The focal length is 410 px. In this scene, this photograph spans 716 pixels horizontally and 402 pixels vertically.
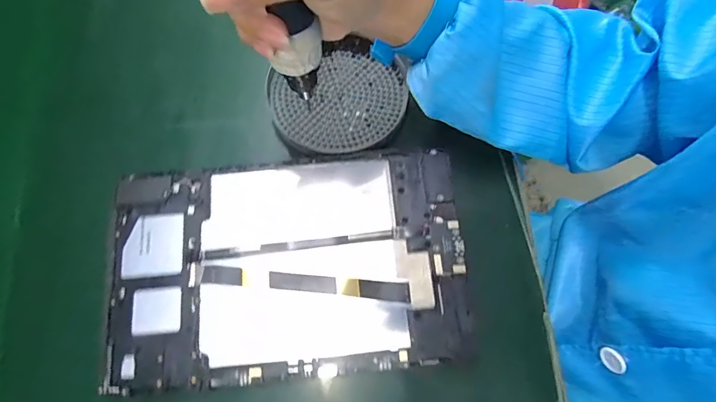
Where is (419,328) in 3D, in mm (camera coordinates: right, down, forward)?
(41, 85, 270)

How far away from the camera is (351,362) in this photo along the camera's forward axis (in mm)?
267

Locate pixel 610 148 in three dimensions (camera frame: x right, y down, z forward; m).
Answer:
(0.198, -0.041, 0.318)

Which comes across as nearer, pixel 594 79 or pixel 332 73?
pixel 594 79

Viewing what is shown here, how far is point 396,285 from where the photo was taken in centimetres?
28.2

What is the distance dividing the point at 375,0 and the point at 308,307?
0.194m

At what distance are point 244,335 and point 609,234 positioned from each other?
0.304 meters

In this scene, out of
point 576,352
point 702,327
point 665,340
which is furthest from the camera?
point 576,352

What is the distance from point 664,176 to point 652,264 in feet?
0.226

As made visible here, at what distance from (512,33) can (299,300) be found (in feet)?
0.753

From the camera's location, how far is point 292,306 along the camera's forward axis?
0.277m

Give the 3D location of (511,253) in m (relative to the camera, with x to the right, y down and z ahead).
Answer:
(0.119, 0.041, 0.317)

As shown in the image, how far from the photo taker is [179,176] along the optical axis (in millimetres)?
302

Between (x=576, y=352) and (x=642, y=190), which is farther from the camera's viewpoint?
(x=576, y=352)

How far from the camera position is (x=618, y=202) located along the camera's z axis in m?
0.318

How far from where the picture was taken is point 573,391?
331 mm

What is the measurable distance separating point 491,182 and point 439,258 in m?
0.090

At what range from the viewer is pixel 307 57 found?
0.243 meters

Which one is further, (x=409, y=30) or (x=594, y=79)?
(x=594, y=79)

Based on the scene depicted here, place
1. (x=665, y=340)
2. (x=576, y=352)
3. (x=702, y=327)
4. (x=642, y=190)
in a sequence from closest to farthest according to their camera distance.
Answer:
(x=702, y=327)
(x=665, y=340)
(x=642, y=190)
(x=576, y=352)

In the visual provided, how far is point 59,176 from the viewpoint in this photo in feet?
1.192

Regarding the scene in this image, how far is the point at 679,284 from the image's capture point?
260 millimetres

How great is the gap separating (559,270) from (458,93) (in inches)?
8.48
